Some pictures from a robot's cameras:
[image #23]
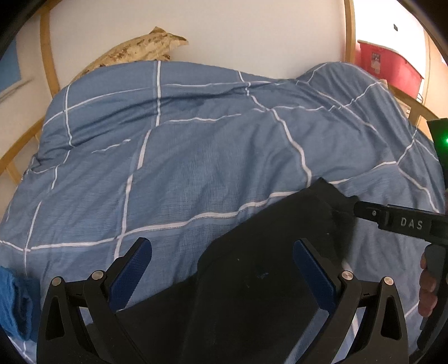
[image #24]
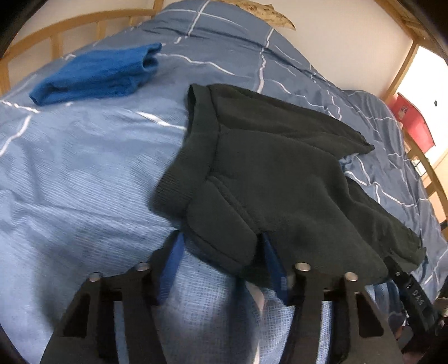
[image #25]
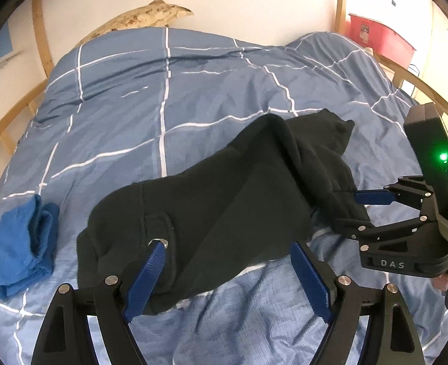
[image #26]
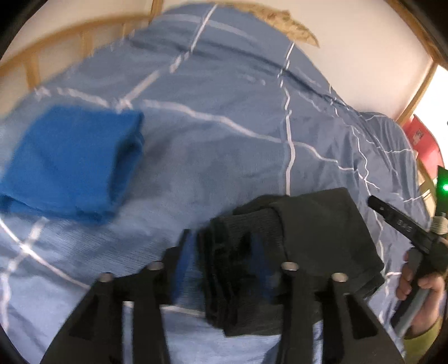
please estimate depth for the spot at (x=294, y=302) approx. 0.053m
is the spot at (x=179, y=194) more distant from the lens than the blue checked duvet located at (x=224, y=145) no
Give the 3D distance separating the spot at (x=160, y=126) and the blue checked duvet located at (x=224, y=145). approx. 0.108m
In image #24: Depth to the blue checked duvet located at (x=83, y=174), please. approx. 0.111m
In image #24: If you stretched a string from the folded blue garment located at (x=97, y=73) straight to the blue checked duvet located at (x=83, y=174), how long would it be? approx. 0.186m
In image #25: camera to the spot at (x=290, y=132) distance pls approx. 0.249m
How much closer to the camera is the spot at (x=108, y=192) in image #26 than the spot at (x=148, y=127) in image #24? 0.061m
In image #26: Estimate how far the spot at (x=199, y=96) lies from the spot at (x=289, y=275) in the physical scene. approx. 0.330m
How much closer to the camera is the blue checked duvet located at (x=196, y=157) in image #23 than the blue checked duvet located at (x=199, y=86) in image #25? 0.144m
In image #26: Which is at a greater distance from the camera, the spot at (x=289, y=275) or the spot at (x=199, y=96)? the spot at (x=199, y=96)
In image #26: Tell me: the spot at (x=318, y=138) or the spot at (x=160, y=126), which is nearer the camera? the spot at (x=160, y=126)
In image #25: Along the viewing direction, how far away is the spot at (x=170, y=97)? approx. 0.408m
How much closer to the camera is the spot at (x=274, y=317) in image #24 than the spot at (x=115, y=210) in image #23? 0.150m
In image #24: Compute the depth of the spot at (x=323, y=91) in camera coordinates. approx. 0.513m
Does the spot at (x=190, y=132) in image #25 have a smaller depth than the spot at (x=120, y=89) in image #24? no
